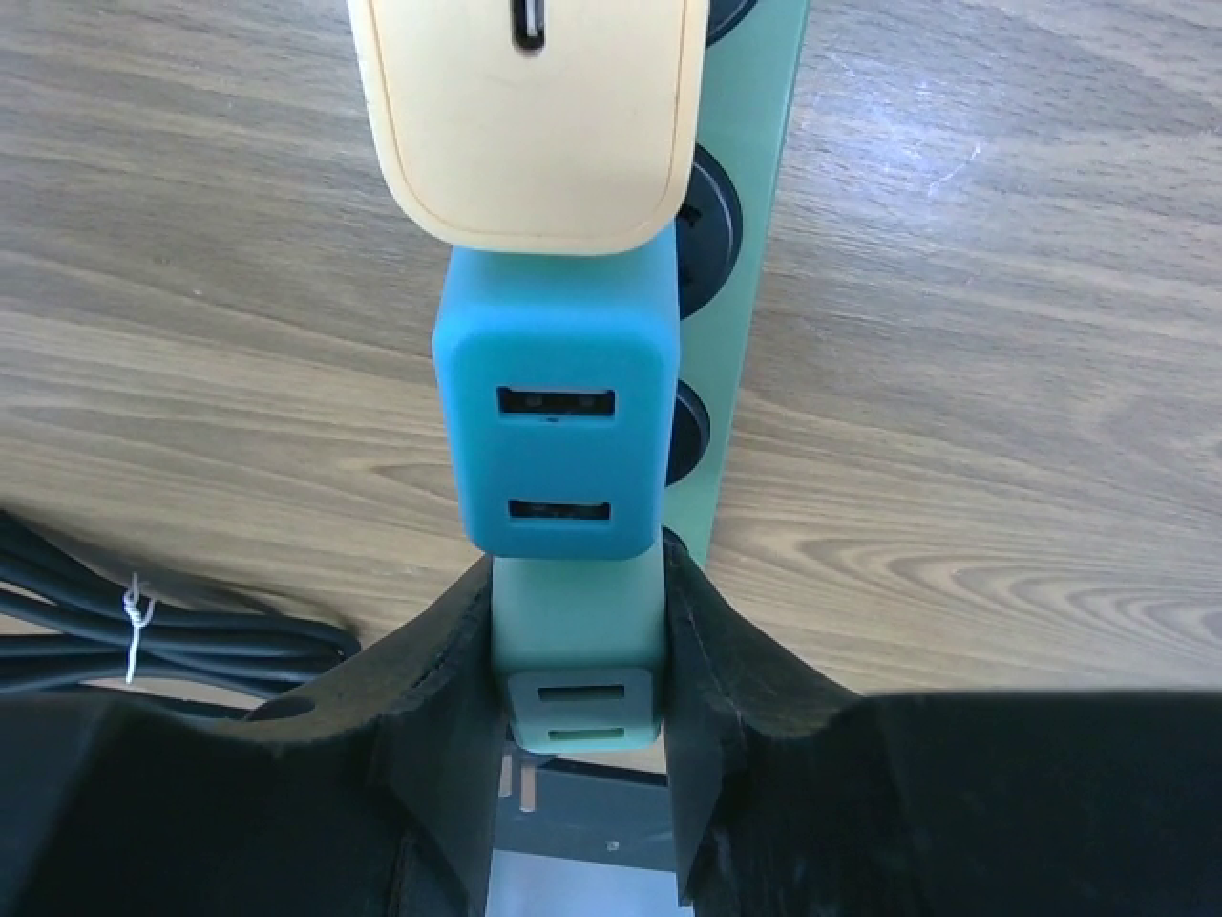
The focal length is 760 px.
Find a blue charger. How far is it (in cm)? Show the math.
Pixel: (554, 348)
Endpoints: (442, 393), (674, 393)
Span in pixels = 674 - 442 = 232 px
Actual span ≈ 2.5 cm
Depth = focal length · actual span / span in pixels = 760 · 2.5 / 232 = 8.2 cm
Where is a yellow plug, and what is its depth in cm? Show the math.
Pixel: (531, 123)
Endpoints: (373, 127), (695, 127)
Span in pixels = 695 - 373 = 322 px
Actual span ≈ 2.7 cm
Depth = focal length · actual span / span in pixels = 760 · 2.7 / 322 = 6.4 cm
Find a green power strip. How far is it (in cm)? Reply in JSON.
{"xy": [753, 62], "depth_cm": 10.7}
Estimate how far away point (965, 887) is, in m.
0.03
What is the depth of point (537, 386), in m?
0.08
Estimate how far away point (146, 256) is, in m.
0.16
